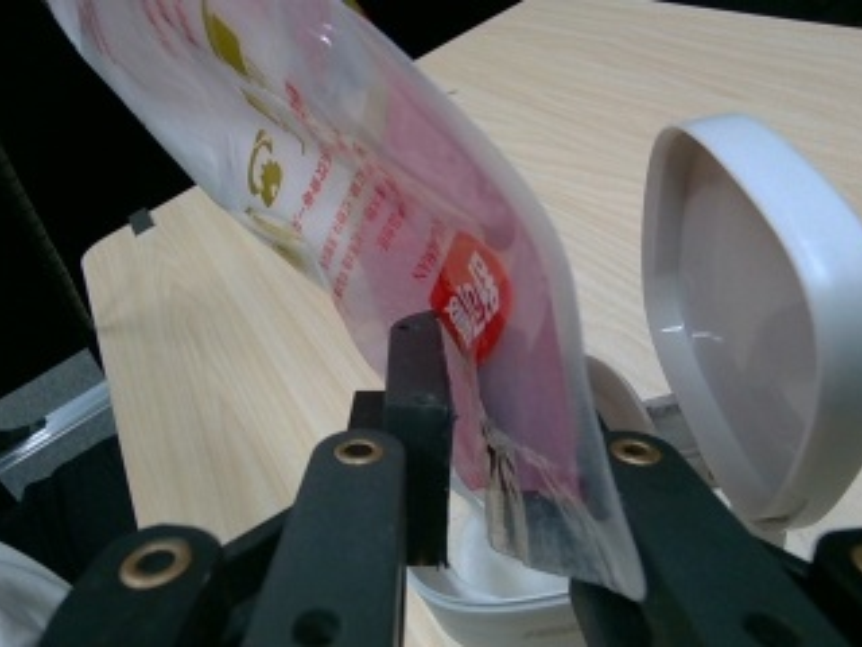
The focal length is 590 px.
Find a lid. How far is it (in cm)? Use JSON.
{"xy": [774, 314], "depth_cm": 11.9}
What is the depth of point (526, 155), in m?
0.451
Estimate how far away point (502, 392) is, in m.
0.081
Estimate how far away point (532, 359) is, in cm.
7.1
